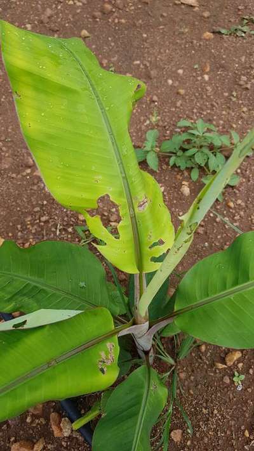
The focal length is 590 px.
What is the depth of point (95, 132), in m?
0.600
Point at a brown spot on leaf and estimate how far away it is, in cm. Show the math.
Location: (106, 358)
Opposite edges: (101, 372), (112, 343)
Span in the image = √((112 − 101)² + (372 − 343)²) = 31 px
True span ≈ 3.0 cm
Depth = focal length × true span / span in the image = 590 × 3.0 / 31 = 57.1 cm
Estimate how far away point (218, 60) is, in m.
1.028
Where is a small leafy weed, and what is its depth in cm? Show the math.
Location: (191, 150)
Opposite edges: (135, 149), (232, 150)
Span in the image = √((232 − 135)² + (150 − 149)²) = 97 px
True span ≈ 14.7 cm
Depth = focal length × true span / span in the image = 590 × 14.7 / 97 = 89.4 cm
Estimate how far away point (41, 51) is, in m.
0.599
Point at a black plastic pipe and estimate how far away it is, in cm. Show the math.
Location: (75, 417)
Opposite edges: (65, 399), (91, 444)
Span in the image = √((91 − 65)² + (444 − 399)²) = 52 px
True span ≈ 6.2 cm
Depth = focal length × true span / span in the image = 590 × 6.2 / 52 = 70.3 cm
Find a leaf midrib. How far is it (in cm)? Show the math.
Location: (118, 161)
Opposite edges: (63, 43), (141, 271)
Span in the image = √((141 − 63)² + (271 − 43)²) = 241 px
True span ≈ 24.8 cm
Depth = focal length × true span / span in the image = 590 × 24.8 / 241 = 60.7 cm
